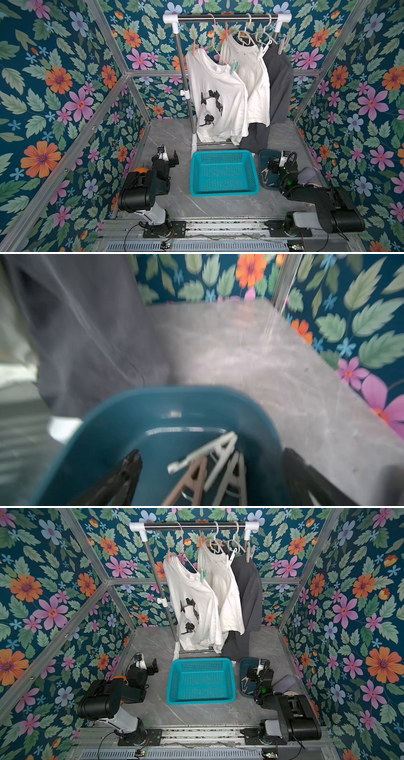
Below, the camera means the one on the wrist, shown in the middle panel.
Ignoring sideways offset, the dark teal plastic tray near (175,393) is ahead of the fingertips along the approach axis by 5.6cm.
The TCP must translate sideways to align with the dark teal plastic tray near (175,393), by 3.4cm left.
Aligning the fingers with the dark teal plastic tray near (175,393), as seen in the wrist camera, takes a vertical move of 1.1cm up.
